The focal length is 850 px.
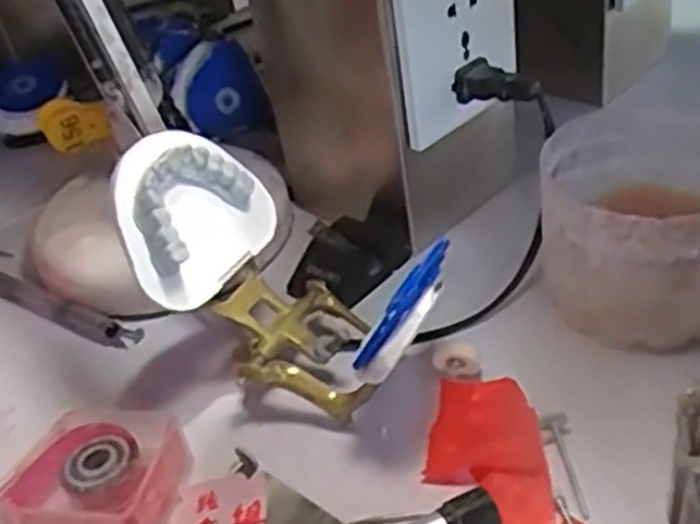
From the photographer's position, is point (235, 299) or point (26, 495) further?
point (235, 299)

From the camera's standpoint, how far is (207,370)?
41.3 cm

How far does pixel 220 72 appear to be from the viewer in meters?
0.538

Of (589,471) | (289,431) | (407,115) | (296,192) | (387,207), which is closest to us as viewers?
(589,471)

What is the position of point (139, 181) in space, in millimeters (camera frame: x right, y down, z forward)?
(-85, -33, 352)

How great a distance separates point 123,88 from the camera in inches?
17.75

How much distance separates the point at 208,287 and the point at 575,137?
0.192m

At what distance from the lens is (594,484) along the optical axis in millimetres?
325

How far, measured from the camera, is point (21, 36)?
685 mm

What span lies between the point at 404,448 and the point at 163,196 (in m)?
0.145

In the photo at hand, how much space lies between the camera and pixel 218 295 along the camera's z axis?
369mm

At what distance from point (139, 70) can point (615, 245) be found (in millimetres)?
260

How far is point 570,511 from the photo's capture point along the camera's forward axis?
0.318 metres

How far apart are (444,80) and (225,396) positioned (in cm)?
18.6

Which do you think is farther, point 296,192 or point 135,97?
point 296,192

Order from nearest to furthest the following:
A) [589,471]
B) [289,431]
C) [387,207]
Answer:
[589,471]
[289,431]
[387,207]

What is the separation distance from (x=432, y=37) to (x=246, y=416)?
0.653ft

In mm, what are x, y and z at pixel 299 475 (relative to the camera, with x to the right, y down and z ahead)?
(-21, 89, 355)

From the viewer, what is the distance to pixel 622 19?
543mm

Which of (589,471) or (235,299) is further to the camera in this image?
(235,299)

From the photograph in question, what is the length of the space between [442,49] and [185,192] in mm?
143

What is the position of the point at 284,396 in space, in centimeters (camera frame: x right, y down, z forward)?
(-2.9, 6.1, 38.8)

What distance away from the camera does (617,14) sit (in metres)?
0.536
